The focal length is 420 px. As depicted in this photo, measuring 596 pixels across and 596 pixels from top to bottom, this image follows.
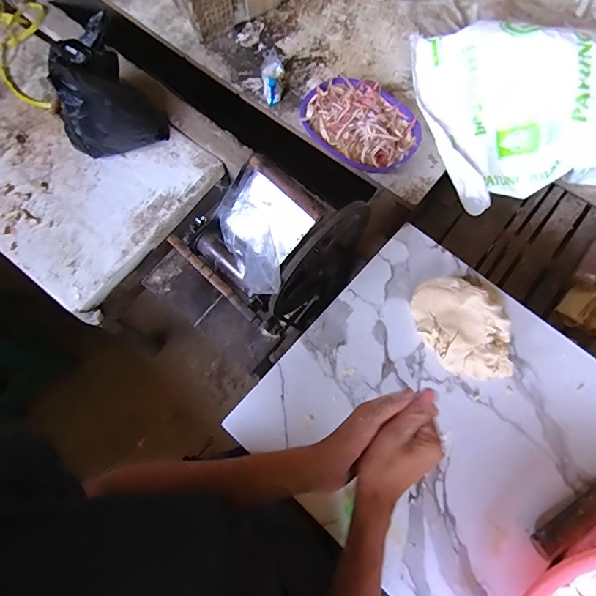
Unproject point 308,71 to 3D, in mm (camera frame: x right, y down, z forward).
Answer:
(30, -631, 1157)

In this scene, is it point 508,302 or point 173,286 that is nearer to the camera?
point 508,302

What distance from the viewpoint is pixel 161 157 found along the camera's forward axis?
3.650 ft

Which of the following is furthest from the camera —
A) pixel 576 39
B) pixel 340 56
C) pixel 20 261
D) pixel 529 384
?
pixel 340 56

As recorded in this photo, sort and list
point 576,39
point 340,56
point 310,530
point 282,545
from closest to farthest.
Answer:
point 282,545
point 310,530
point 576,39
point 340,56

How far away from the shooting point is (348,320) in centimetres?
72.9

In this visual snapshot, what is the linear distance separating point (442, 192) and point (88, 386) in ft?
4.46

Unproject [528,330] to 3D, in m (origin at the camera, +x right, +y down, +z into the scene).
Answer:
(0.399, 0.056, 0.720)

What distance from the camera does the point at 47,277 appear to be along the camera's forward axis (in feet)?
3.35

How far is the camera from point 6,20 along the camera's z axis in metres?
1.25

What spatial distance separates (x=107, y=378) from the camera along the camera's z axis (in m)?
1.53

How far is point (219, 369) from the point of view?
61.27 inches

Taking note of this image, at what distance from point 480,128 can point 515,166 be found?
123mm

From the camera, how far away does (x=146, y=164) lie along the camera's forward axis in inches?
43.78

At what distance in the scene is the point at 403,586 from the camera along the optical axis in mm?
603

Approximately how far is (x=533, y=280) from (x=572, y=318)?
0.14 meters

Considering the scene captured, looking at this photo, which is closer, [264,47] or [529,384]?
[529,384]

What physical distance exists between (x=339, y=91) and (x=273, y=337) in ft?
2.08

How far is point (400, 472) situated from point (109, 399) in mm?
1412

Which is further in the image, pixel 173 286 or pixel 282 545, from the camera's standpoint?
pixel 173 286

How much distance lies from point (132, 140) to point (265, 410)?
0.79 meters

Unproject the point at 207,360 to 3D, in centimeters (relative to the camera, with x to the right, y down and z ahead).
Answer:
(-33.7, 23.4, 155.1)

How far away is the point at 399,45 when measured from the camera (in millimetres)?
1174
